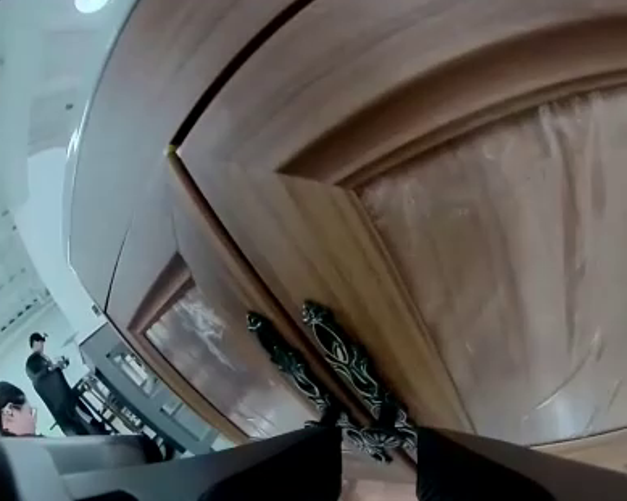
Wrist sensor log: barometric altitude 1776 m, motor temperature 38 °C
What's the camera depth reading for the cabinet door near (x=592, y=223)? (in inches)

1.7in

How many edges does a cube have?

12 edges

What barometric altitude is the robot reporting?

1776 m

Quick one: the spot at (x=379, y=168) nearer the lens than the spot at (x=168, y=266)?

Yes

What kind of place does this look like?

It looks like a large indoor room with pale walls, where a wooden cabinet stands close to the camera.

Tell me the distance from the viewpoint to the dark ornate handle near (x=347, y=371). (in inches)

4.0in

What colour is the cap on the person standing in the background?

Black

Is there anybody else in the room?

Yes, there are people at the left side of the view.

